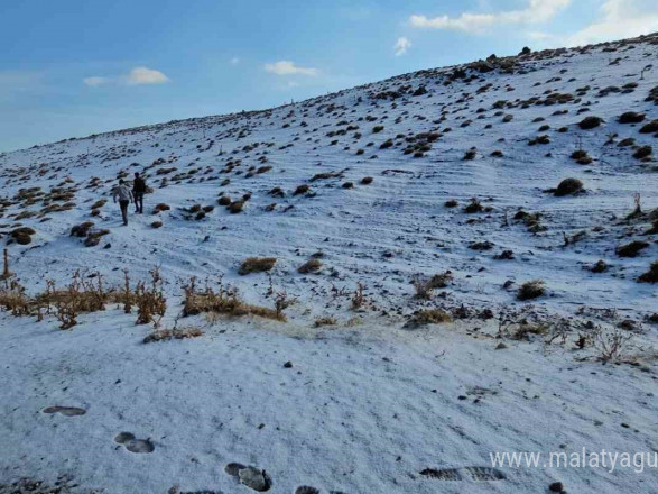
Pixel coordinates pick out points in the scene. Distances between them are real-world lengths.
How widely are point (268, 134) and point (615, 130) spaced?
26.9 metres

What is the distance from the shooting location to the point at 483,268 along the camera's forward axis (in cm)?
1088

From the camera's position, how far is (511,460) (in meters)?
3.87

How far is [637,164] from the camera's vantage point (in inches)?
643

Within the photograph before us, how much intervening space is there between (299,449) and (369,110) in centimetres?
3814

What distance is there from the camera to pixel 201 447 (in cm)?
397

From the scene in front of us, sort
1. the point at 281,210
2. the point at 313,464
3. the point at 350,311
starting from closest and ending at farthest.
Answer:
the point at 313,464 → the point at 350,311 → the point at 281,210

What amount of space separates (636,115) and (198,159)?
2670cm

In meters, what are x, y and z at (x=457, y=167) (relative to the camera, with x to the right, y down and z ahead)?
(5.44, -3.37, 19.43)

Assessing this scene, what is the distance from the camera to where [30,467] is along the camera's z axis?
3697 millimetres

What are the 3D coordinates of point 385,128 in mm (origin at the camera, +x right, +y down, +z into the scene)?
(3679, -7936, 30165)

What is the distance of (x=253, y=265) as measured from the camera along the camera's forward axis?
12365 millimetres

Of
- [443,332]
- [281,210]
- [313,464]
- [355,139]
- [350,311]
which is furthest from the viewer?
[355,139]

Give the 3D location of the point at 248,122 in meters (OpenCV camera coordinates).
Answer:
(-9.18, -13.97, 49.50)

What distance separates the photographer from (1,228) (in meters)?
18.7

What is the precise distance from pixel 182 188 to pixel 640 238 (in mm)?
20429

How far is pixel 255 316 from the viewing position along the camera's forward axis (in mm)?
7719

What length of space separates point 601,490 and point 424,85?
44457mm

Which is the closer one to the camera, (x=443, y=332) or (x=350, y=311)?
(x=443, y=332)

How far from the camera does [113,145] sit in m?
54.0

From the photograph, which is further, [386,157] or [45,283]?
[386,157]

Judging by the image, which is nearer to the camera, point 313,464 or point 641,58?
point 313,464

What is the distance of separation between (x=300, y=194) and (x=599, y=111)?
1561cm
